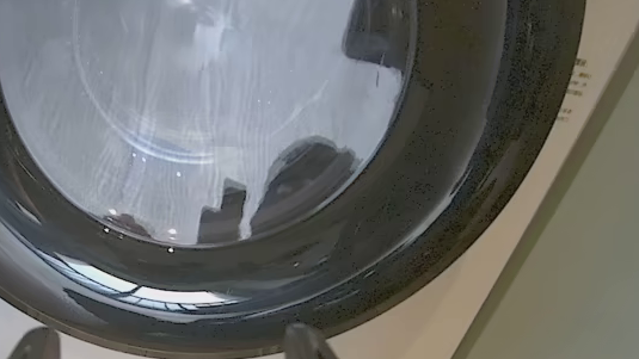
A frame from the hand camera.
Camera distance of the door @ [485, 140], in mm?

452 mm.

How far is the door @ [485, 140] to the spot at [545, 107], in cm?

4 cm.

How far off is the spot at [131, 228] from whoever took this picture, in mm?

486 mm.

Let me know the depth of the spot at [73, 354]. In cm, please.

52 cm.

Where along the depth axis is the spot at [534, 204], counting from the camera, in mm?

534 mm.

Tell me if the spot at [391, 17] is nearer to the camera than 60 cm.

Yes.

